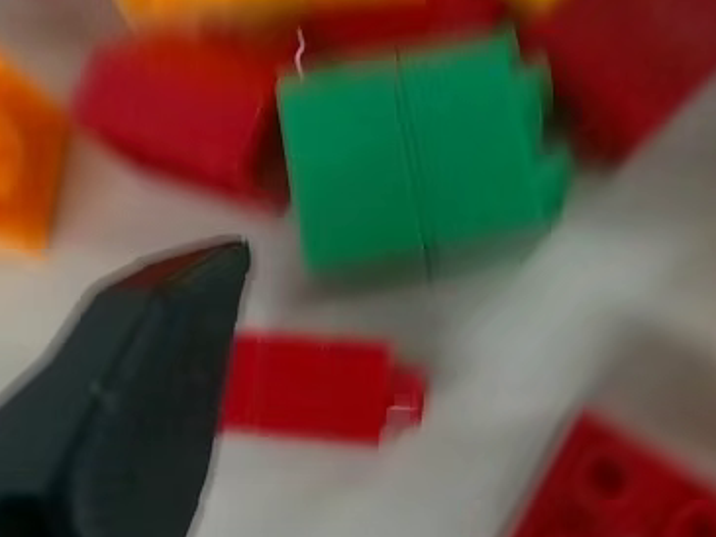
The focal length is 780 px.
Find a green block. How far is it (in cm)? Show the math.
Position in the image: (354, 193)
Edge pixels: (335, 69), (365, 266)
Span in pixels = √((365 - 335)² + (266 - 69)²) = 199 px
Actual span ≈ 3.1 cm
Depth = focal length × actual span / span in pixels = 780 × 3.1 / 199 = 12.2 cm
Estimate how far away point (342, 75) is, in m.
0.121
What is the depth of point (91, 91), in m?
0.128
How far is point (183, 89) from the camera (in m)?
0.126
